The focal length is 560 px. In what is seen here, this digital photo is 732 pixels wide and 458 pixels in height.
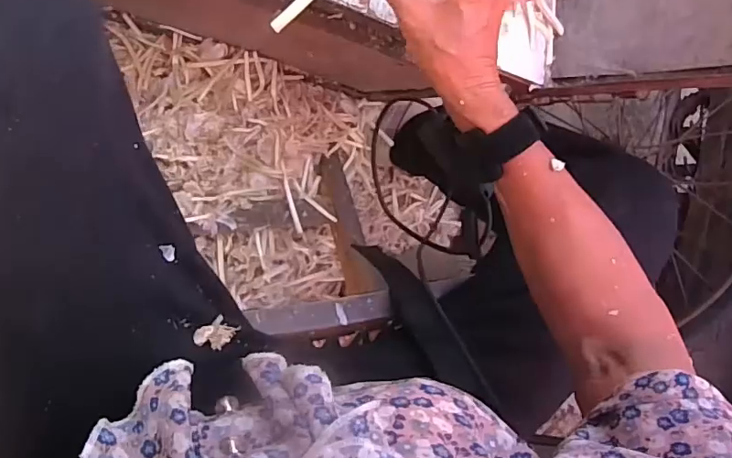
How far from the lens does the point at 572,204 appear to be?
12.96 inches

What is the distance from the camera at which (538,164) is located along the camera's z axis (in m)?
0.334

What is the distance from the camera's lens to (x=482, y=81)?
33.5 centimetres

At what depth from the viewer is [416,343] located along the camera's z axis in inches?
16.18

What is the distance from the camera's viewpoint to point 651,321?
309 millimetres

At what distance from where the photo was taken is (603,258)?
324 mm

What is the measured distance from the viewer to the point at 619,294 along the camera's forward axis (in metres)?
0.316

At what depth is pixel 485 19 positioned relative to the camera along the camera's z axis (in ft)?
1.072
